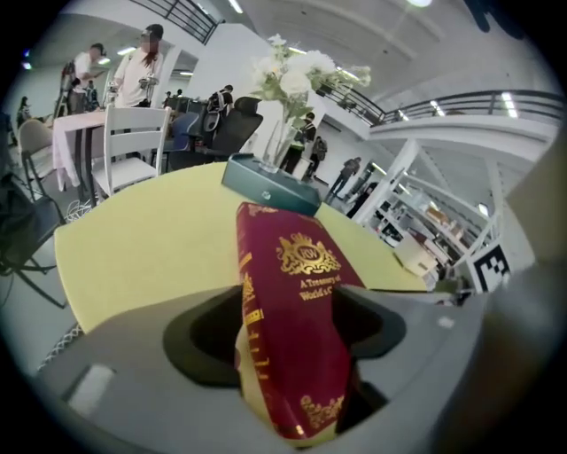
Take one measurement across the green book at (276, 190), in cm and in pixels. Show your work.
True span ≈ 24.0 cm
Endpoints: (227, 164), (315, 211)
Span in the image = √((315 − 227)² + (211 − 164)²) = 100 px
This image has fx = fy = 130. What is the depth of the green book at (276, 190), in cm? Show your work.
Depth = focal length × true span ÷ span in the image = 130 × 24.0 ÷ 100 = 31.2 cm
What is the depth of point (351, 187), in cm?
563.4
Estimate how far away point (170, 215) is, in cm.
18.0
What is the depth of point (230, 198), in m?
0.293
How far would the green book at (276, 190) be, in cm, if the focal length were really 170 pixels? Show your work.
Depth = focal length × true span ÷ span in the image = 170 × 24.0 ÷ 100 = 40.8 cm
